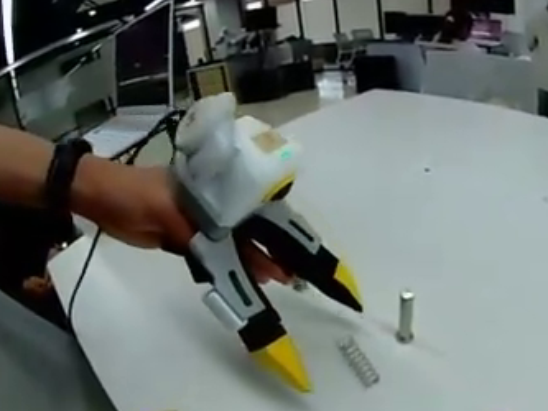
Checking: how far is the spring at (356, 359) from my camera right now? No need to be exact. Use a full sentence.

The estimated depth of the spring at (356, 359) from the camera is 28 cm.

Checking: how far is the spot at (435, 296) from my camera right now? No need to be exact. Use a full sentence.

The estimated depth of the spot at (435, 296) from the camera is 32 cm.

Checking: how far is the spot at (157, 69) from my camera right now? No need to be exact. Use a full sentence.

The estimated depth of the spot at (157, 69) from the camera is 67 cm.

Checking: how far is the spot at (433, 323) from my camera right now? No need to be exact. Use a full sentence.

The estimated depth of the spot at (433, 323) from the camera is 29 cm.

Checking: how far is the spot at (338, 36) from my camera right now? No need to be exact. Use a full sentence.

The estimated depth of the spot at (338, 36) from the camera is 545 cm.

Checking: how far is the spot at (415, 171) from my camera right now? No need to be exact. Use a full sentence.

The estimated depth of the spot at (415, 171) from the camera is 58 cm.

